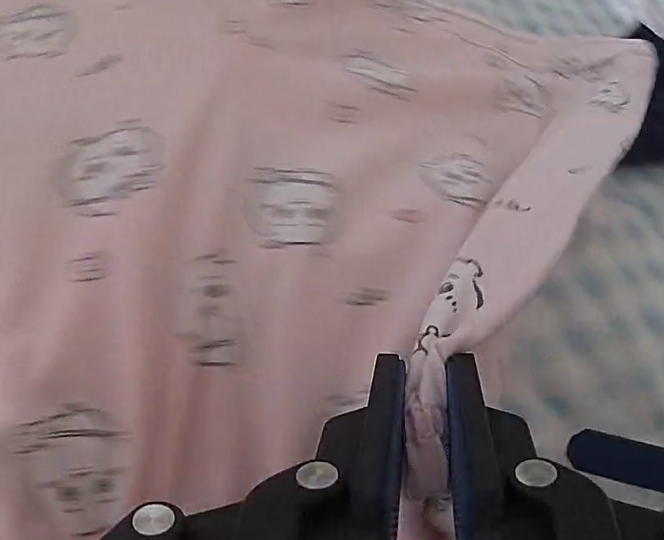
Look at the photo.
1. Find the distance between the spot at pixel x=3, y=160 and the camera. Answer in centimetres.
18.1 cm.
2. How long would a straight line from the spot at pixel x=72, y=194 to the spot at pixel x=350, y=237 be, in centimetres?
11.5 cm.
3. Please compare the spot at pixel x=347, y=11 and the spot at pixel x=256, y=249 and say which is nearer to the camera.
The spot at pixel x=256, y=249.
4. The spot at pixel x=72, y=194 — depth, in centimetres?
18.7 cm.
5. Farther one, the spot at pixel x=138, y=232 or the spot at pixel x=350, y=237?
The spot at pixel x=350, y=237.
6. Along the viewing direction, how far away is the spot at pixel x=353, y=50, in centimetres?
28.2 cm.
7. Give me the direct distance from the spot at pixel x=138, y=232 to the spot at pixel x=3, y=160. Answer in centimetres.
6.7 cm.
